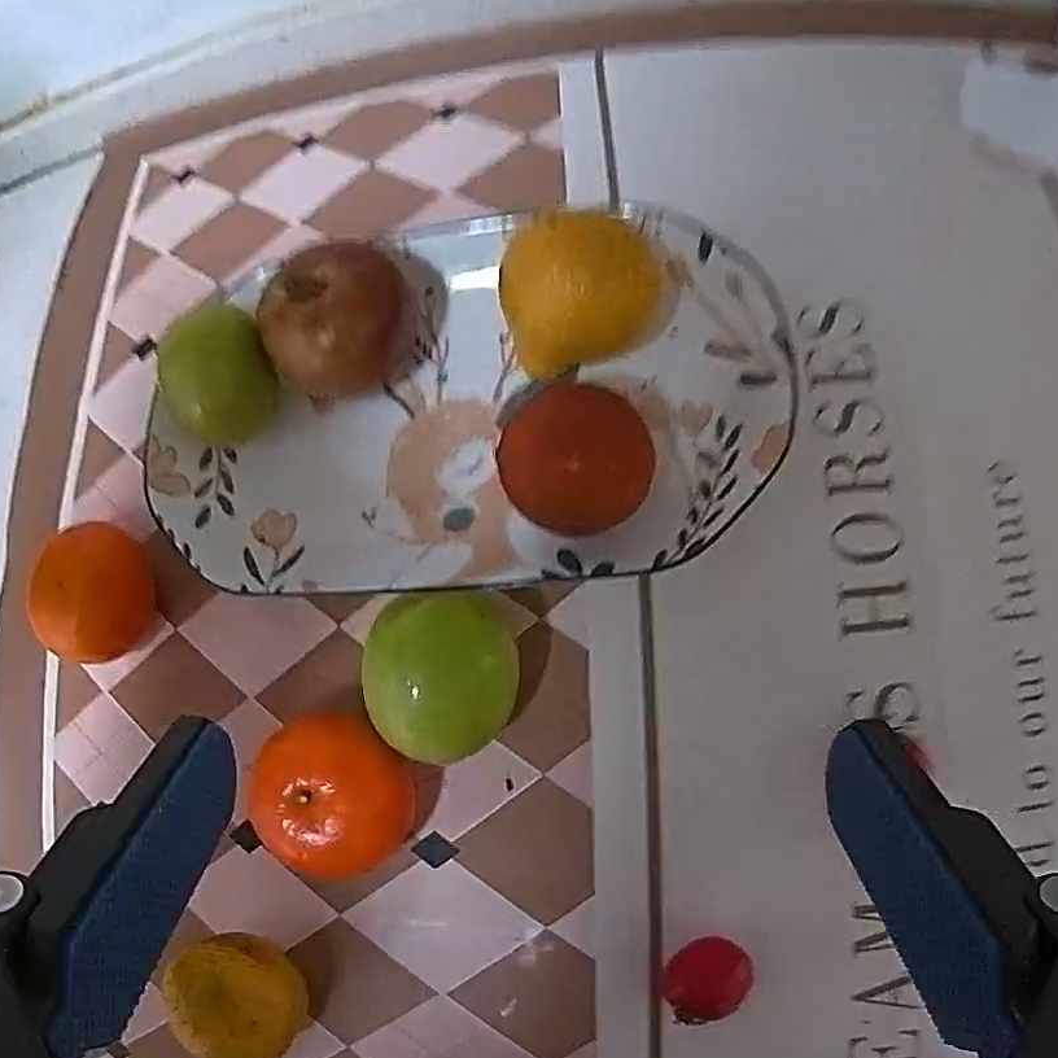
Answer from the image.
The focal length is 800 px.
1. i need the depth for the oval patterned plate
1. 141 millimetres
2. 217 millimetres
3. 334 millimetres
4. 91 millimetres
3
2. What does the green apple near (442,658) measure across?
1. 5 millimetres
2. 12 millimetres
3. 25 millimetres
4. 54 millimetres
4
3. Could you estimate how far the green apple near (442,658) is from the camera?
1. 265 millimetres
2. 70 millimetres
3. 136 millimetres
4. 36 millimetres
1
